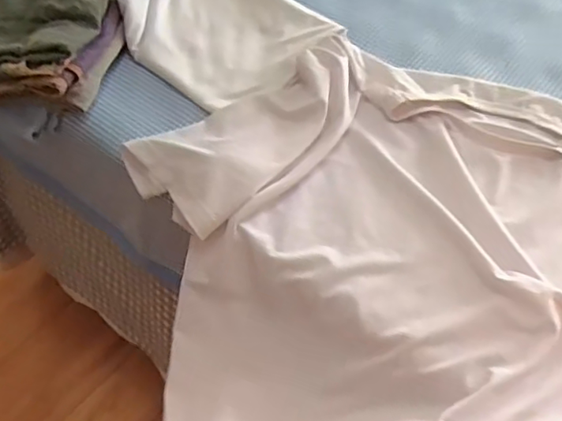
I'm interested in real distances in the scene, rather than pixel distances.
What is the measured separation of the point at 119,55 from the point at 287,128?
0.20 meters

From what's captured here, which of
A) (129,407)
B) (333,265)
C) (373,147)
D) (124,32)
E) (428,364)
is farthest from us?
(129,407)

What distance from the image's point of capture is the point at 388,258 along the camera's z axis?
492 millimetres

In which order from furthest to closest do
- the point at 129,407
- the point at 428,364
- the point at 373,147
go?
the point at 129,407
the point at 373,147
the point at 428,364

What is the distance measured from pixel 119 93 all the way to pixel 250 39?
0.15 m

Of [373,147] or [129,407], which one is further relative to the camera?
[129,407]

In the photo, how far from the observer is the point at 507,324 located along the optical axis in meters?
0.45

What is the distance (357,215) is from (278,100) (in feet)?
0.47

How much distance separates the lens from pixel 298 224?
514mm

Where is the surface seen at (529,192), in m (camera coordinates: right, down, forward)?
(0.219, -0.014, 0.531)

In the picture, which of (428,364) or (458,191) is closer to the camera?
(428,364)

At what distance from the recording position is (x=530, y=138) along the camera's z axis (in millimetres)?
559

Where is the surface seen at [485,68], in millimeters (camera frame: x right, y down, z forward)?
(208, -143, 625)

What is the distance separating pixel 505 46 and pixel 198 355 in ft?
1.47

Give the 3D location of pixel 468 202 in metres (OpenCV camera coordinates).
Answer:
(0.160, -0.006, 0.511)

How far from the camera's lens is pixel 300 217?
518mm

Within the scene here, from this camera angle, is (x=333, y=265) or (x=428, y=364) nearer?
(x=428, y=364)

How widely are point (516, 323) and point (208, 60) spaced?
39.2 centimetres

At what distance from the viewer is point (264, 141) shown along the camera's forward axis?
0.54 metres

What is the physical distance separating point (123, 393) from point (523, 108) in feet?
2.41

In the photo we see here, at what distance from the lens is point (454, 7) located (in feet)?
2.22

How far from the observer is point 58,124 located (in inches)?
23.41

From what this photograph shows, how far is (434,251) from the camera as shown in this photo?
1.606 ft
